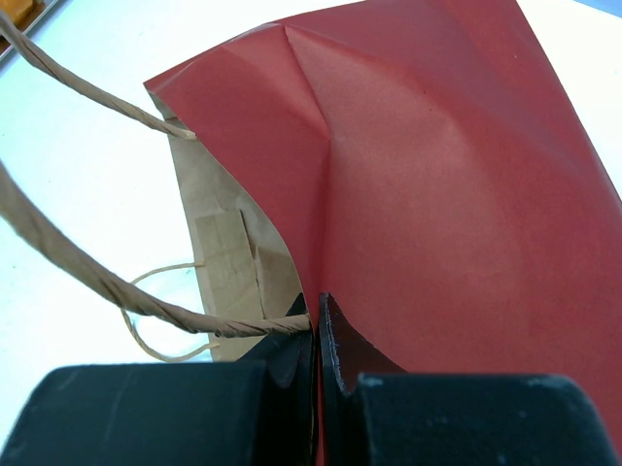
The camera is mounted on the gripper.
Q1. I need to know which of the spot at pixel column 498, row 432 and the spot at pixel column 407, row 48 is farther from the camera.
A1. The spot at pixel column 407, row 48.

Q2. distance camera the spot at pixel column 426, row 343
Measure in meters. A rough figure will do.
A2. 0.23 m.

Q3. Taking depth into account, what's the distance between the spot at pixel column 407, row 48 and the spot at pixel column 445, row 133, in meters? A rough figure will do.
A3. 0.07 m.

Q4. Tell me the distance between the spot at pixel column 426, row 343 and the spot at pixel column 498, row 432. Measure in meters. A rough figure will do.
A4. 0.21 m.

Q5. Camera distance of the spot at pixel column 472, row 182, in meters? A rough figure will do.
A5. 0.25 m.

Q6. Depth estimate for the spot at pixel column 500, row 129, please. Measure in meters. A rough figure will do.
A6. 0.26 m.

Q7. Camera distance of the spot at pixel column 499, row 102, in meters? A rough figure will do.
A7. 0.27 m.

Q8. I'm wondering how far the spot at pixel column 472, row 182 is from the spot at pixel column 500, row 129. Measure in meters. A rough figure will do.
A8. 0.04 m.

